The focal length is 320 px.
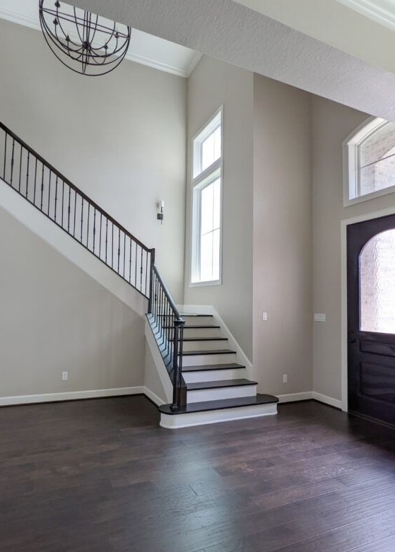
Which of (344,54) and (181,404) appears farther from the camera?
(181,404)

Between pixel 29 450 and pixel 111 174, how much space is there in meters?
4.85

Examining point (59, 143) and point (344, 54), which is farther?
point (59, 143)

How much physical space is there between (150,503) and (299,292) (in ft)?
11.2

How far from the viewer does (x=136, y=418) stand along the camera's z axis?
383 cm

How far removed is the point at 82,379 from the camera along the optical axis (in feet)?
15.2

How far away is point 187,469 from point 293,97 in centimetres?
509

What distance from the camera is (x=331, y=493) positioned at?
234cm

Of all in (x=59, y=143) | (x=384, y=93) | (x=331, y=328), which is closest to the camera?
(x=384, y=93)

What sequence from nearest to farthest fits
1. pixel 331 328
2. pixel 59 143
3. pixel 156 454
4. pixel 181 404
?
pixel 156 454 < pixel 181 404 < pixel 331 328 < pixel 59 143

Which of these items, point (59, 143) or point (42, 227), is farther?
point (59, 143)

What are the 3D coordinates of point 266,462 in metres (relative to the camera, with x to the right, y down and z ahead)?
(0.60, 1.63, 2.78)

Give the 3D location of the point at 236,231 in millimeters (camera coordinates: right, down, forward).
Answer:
(591, -675, 4893)

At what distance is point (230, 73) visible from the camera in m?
5.35

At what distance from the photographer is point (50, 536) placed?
185 centimetres

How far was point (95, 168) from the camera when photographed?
20.1 feet

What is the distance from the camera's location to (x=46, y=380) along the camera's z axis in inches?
175

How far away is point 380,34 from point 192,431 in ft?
12.1

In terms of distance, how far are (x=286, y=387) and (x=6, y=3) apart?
777cm

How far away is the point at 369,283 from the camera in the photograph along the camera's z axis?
3984 millimetres

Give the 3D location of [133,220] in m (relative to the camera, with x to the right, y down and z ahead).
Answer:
(-1.25, -1.10, 6.37)

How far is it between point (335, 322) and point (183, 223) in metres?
3.68

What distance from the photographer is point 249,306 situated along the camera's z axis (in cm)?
443
